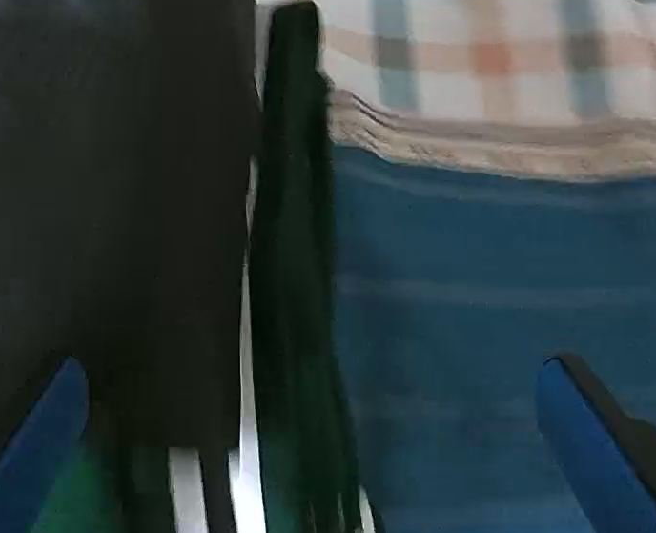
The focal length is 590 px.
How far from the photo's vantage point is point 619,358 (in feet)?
0.938

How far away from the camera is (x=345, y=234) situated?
11.58 inches

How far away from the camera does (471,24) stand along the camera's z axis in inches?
12.22

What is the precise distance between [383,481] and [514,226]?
0.145 meters

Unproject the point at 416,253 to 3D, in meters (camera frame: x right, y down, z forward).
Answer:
(0.044, -0.006, 0.295)

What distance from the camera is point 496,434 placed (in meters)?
0.273

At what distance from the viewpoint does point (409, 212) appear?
30.0 cm

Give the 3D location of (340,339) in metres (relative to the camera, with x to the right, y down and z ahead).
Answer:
(0.006, 0.035, 0.280)

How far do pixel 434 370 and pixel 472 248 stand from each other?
0.217 ft

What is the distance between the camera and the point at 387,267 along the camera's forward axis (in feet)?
0.958

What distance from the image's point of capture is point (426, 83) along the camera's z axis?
1.019ft

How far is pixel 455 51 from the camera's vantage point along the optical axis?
31.1 cm

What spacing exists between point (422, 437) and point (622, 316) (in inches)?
4.99

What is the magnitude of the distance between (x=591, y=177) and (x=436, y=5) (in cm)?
13.4

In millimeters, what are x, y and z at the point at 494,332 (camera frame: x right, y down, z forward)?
(83, 34, 287)

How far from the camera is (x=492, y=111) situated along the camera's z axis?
1.008ft

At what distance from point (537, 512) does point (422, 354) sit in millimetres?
103

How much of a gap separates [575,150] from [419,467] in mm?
189
